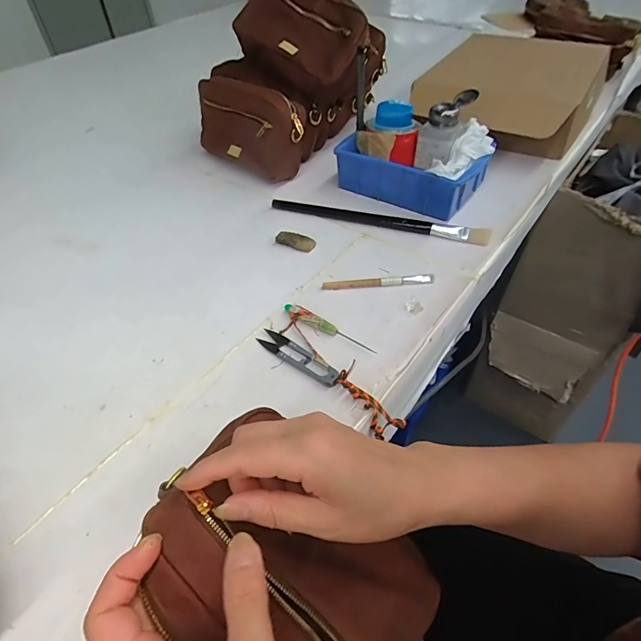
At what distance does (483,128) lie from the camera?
0.59 meters

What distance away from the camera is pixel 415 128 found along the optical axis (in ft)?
2.03

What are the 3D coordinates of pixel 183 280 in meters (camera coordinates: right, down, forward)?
(-0.172, -0.050, 0.533)

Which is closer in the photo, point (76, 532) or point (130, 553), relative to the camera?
point (130, 553)

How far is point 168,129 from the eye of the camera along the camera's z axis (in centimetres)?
78.2

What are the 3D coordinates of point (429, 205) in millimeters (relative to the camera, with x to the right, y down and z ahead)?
(152, -160, 593)

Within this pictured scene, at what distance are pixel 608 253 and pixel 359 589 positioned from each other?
764mm

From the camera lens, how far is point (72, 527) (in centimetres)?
33.1

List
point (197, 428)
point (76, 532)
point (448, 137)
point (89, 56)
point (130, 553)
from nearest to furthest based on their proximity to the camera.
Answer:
point (130, 553) → point (76, 532) → point (197, 428) → point (448, 137) → point (89, 56)

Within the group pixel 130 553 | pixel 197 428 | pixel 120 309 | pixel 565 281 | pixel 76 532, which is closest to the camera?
pixel 130 553

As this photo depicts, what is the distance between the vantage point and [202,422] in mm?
390

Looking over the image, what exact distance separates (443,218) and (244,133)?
0.34 meters

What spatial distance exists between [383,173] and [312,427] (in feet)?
1.50

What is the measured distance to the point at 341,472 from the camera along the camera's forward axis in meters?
0.22

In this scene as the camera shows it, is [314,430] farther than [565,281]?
No

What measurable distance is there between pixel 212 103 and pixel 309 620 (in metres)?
0.72

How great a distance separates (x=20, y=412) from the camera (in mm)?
403

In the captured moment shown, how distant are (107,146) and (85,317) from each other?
0.45 meters

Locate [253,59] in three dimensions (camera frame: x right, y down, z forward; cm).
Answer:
(-11.1, -43.2, 70.6)

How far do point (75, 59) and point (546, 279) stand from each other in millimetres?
982

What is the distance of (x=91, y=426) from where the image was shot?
38.9 centimetres

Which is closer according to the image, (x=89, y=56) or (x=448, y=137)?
(x=448, y=137)

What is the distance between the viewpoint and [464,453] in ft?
0.94
